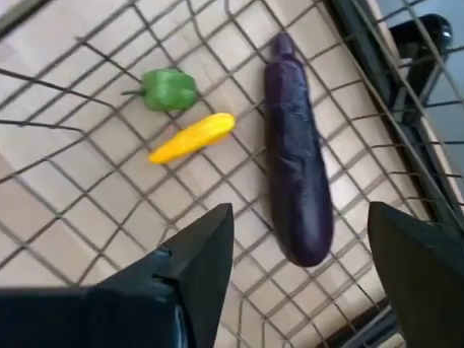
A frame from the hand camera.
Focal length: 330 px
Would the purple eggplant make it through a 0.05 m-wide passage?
Yep.
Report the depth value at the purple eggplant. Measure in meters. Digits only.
0.216
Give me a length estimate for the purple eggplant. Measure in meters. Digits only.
0.161
